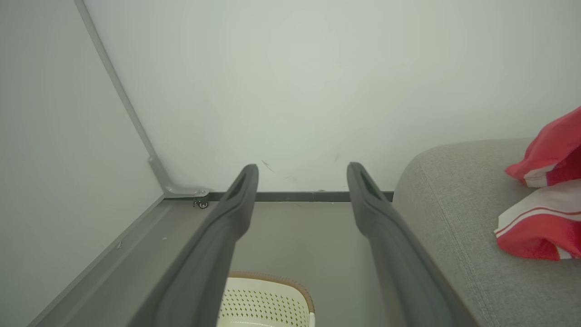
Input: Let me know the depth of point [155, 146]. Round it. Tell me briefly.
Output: I'd estimate 93 cm.
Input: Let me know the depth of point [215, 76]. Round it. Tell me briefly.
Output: I'd estimate 71 cm.
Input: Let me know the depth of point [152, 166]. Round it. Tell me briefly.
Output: I'd estimate 93 cm.
